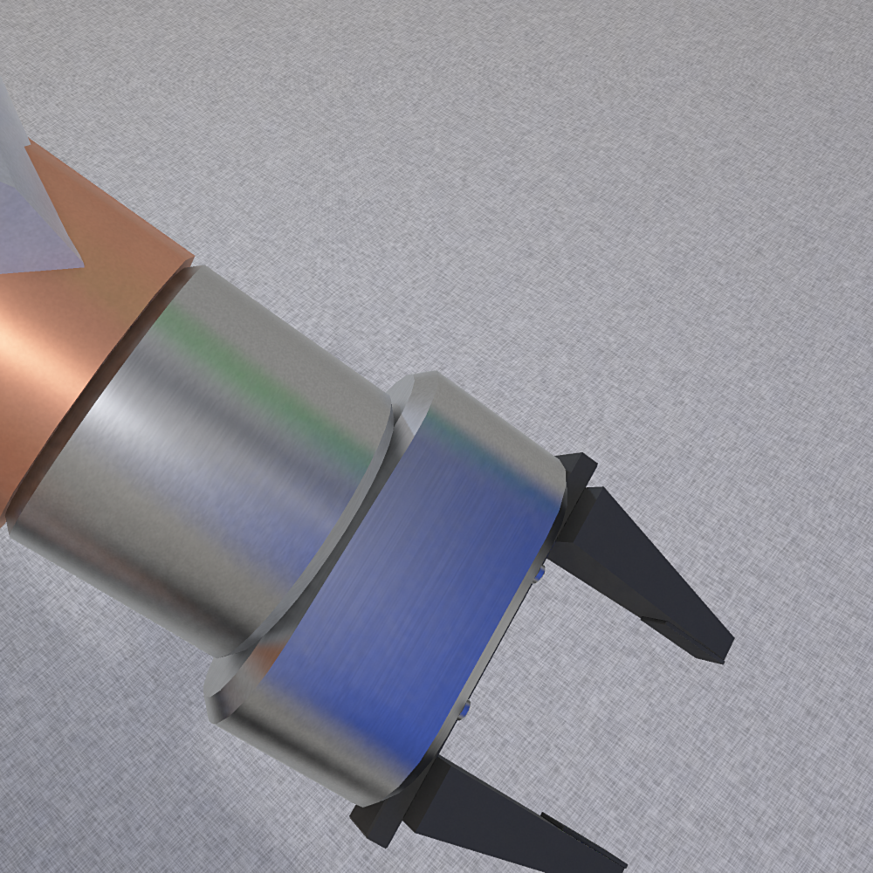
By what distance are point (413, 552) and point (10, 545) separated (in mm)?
1036

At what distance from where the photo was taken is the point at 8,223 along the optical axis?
0.154 metres

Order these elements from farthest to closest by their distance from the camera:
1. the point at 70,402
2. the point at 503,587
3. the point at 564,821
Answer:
the point at 564,821, the point at 503,587, the point at 70,402

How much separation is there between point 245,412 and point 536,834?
118 millimetres

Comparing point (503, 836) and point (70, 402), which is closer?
point (70, 402)

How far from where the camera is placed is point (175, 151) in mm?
1469

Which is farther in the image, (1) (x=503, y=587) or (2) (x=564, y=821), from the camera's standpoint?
(2) (x=564, y=821)

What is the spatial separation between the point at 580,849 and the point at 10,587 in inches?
39.36

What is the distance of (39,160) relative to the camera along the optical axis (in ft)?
0.580

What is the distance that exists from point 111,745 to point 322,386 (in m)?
0.907

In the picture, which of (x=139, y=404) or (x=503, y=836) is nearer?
(x=139, y=404)

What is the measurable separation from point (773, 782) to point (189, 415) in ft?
3.065

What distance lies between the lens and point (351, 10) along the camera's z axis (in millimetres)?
1670

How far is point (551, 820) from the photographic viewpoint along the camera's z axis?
0.225 meters

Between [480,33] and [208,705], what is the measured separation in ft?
5.338

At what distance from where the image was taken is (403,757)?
0.627 ft

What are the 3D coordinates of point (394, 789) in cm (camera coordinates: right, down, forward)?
(-0.9, 7.4, 19.4)

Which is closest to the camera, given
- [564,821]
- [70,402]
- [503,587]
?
[70,402]

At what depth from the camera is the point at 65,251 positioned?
0.535 feet

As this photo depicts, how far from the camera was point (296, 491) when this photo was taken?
175 millimetres

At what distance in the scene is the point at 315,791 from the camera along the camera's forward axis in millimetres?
942

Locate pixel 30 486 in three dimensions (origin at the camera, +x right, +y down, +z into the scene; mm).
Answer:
(-74, 9, 169)

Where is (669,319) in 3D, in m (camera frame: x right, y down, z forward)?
(0.319, -0.161, 1.273)
